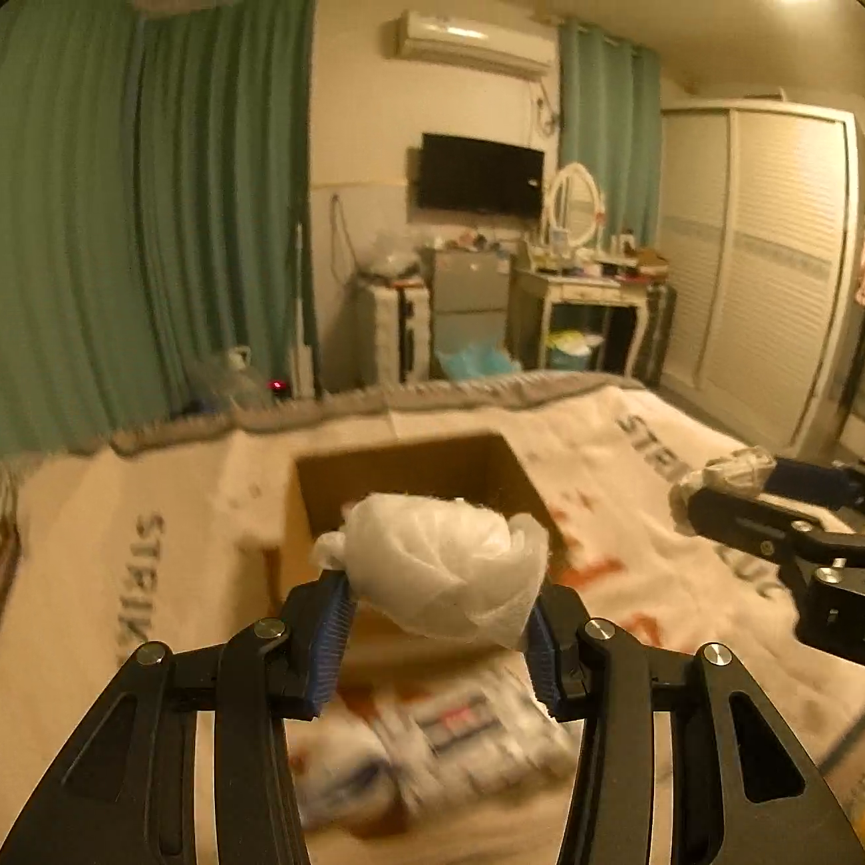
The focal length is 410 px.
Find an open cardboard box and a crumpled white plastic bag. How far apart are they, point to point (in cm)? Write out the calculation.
Open cardboard box: at (409, 466), depth ≈ 42.8 cm
Crumpled white plastic bag: at (442, 573), depth ≈ 9.5 cm
Gap in the image plane ≈ 2.7 cm
Depth gap = 42.8 − 9.5 = 33.3 cm
Straight-line distance = √(gap in the image plane² + depth gap²) = √(2.7² + 33.3²) = 33.4 cm
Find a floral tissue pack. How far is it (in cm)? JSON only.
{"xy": [456, 732], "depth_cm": 22.1}
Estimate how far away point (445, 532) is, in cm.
10.2
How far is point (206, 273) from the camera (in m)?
1.766
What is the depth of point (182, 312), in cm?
180.2
